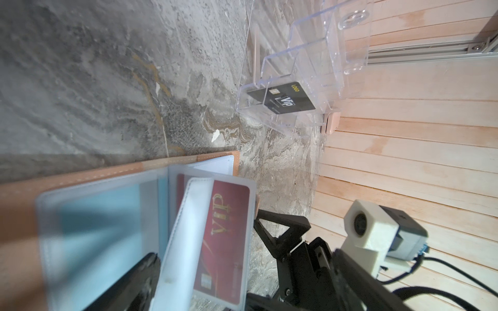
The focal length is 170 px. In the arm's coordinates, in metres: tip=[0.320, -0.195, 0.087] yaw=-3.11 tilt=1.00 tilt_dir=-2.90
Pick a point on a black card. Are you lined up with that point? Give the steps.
Black card: at (283, 98)
Going straight down, the gripper lands at: (174, 218)
Gap right in the image: about 0.127 m
Gap up in the image: about 0.080 m
Image right, in the arm's axes = (cos(yaw), sin(yaw)) = (cos(-3.11), sin(-3.11)) = (-1.000, -0.032)
Image up, in the arm's axes = (-sin(yaw), cos(yaw)) = (0.032, -1.000)
Move = gap right * image right + gap up * image up = 0.127 * (-1.000, -0.032) + 0.080 * (0.032, -1.000) = (-0.124, -0.084) m
Target = tip + move = (0.320, -0.195) + (-0.124, -0.084) = (0.196, -0.279) m
Distance to move = sqrt((-0.124)^2 + (-0.084)^2) = 0.150 m
Lined up (within 0.02 m)? 0.150 >= 0.02, so no
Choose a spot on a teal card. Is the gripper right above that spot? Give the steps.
Teal card: at (108, 215)
Going straight down, the gripper lands at: (174, 218)
Gap right in the image: about -0.035 m
Gap up in the image: about 0.020 m
Image right, in the arm's axes = (cos(yaw), sin(yaw)) = (cos(-3.11), sin(-3.11)) = (-1.000, -0.032)
Image up, in the arm's axes = (-sin(yaw), cos(yaw)) = (0.032, -1.000)
Move = gap right * image right + gap up * image up = -0.035 * (-1.000, -0.032) + 0.020 * (0.032, -1.000) = (0.036, -0.019) m
Target = tip + move = (0.320, -0.195) + (0.036, -0.019) = (0.356, -0.214) m
Distance to move = sqrt(0.036^2 + (-0.019)^2) = 0.041 m
Lined up (within 0.02 m)? 0.041 >= 0.02, so no
